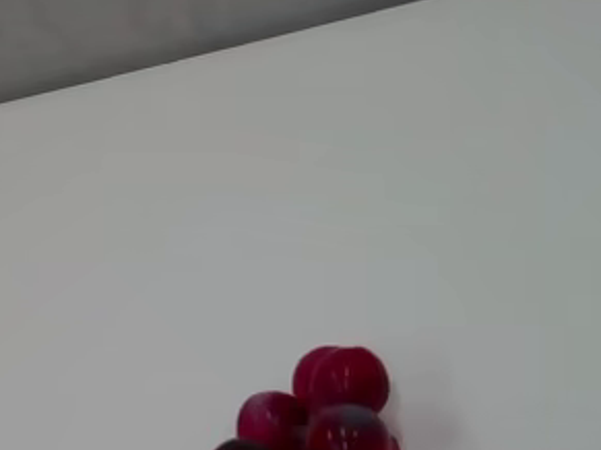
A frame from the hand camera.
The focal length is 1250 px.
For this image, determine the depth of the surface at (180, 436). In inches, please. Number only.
12
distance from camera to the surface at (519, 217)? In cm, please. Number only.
33
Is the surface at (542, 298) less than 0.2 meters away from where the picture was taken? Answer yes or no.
no
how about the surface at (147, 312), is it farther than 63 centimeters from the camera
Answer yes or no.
no
